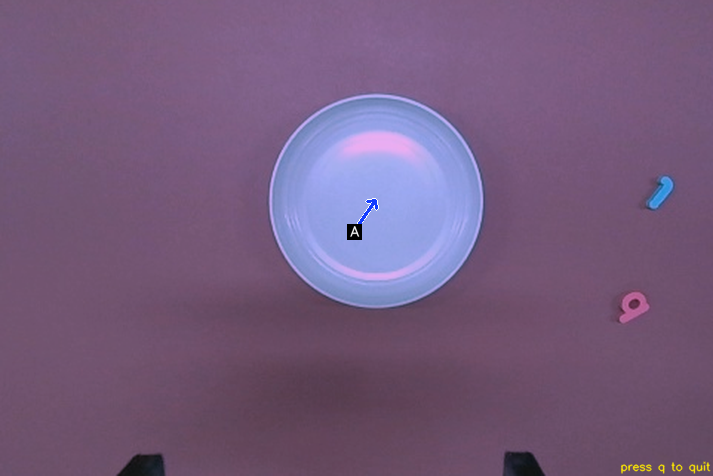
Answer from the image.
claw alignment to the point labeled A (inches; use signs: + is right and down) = (0.5, -2.9)
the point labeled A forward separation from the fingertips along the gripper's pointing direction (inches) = 15.5
